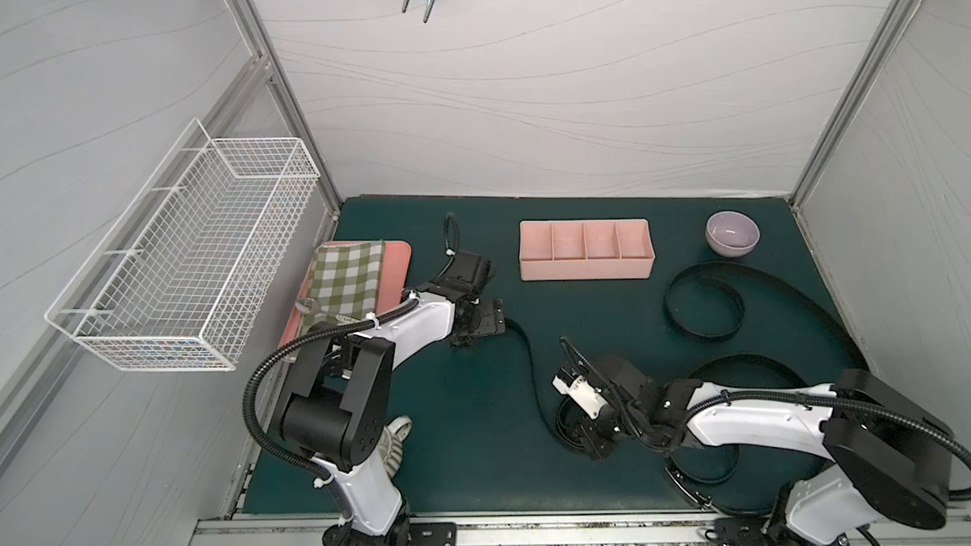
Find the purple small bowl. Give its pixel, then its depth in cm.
(734, 233), 113.5 cm
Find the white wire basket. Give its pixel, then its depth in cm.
(186, 271), 70.1 cm
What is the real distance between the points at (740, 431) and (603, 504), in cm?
34.5
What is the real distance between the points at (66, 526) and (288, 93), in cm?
77.6
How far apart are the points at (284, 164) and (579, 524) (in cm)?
72.3
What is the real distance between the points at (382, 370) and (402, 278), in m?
0.609
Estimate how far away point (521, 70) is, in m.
0.997
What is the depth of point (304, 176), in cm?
78.1
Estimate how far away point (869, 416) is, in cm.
51.1
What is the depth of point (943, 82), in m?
0.827
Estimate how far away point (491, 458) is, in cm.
83.2
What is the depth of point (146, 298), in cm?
64.3
